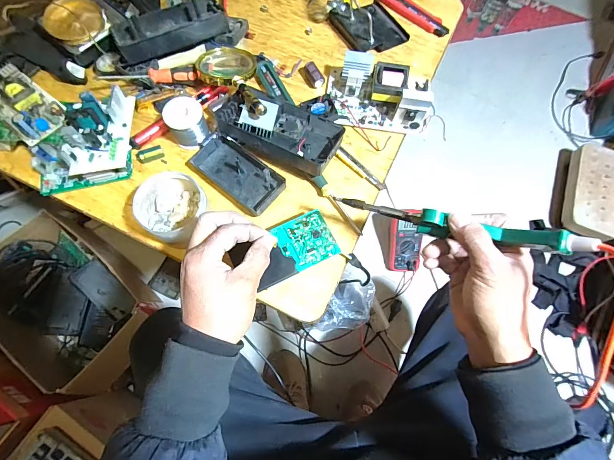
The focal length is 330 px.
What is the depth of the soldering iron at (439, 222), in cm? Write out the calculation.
Edge pixels: (338, 201), (602, 244)
Physical span across the view ≈ 26.9 cm
Span in the image = √((602 − 338)² + (244 − 201)²) = 267 px
Distance = focal length × physical span / span in the image = 330 × 26.9 / 267 = 33.2 cm
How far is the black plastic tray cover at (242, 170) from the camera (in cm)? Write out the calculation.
Edge pixels: (202, 144), (273, 201)
Physical span across the view ≈ 13.0 cm
Span in the image = √((273 − 202)² + (201 − 144)²) = 91 px
Distance = focal length × physical span / span in the image = 330 × 13.0 / 91 = 47.1 cm
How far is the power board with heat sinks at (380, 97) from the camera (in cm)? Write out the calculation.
Edge pixels: (326, 92), (433, 92)
Physical span across the view ≈ 16.3 cm
Span in the image = 433 − 326 = 107 px
Distance = focal length × physical span / span in the image = 330 × 16.3 / 107 = 50.3 cm
